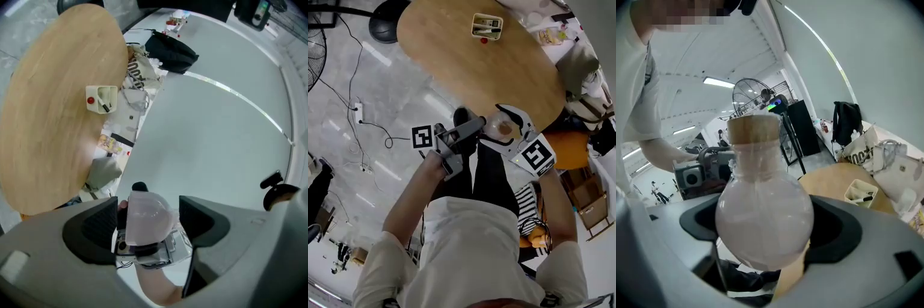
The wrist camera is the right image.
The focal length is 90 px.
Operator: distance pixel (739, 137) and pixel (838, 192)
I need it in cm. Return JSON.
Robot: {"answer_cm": 61}
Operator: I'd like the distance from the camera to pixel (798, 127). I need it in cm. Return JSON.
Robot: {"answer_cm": 169}
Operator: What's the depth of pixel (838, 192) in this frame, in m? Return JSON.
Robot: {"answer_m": 0.44}
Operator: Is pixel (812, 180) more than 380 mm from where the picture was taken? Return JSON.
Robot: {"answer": true}
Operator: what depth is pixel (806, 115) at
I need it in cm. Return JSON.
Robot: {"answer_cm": 156}
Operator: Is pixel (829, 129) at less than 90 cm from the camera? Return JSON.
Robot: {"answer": false}
